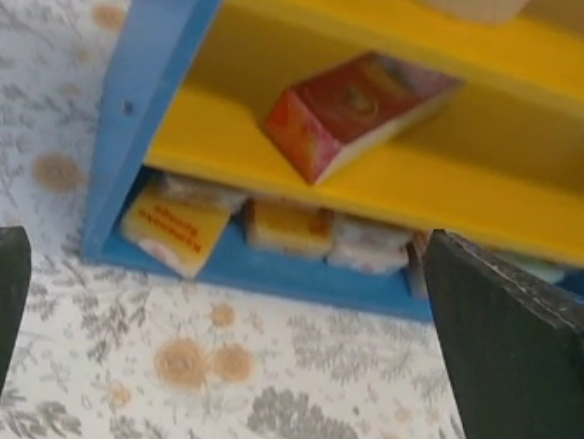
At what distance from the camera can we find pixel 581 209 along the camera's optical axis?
1.880 ft

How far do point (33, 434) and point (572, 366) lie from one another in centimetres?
40.7

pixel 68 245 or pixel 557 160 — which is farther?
pixel 557 160

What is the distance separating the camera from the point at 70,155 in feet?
1.794

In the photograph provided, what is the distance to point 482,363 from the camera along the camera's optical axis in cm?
12.2

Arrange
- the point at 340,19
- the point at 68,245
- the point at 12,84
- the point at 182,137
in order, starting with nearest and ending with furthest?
the point at 340,19 → the point at 182,137 → the point at 68,245 → the point at 12,84

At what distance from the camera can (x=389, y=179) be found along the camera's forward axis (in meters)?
0.487

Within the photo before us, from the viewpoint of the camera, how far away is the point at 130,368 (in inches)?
18.84

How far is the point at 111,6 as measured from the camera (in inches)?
25.98

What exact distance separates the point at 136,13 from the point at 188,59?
0.154 metres

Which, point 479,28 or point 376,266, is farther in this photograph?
point 376,266

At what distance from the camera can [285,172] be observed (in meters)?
0.443

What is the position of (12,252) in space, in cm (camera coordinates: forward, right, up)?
(13.9, -5.9, -0.7)

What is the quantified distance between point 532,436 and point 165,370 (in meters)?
0.413

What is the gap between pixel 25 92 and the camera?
558 mm

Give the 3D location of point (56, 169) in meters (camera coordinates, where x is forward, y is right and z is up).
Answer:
(0.534, -0.190, 0.040)

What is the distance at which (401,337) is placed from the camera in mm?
605

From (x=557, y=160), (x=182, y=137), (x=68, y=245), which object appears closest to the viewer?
(x=182, y=137)

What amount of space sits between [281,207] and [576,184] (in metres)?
0.249

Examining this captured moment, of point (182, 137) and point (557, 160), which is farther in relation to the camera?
point (557, 160)

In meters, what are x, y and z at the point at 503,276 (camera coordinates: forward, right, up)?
(0.116, 0.035, -0.009)

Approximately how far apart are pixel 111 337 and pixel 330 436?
17.9cm

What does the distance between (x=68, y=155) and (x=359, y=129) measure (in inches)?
9.95
